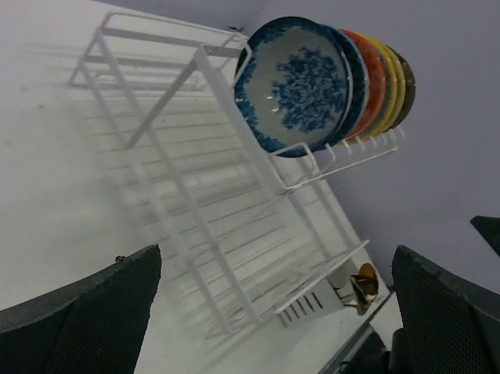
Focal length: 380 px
Q: Determine whether the blue bowl @ (291, 89) is wider than 40 mm.
A: Yes.
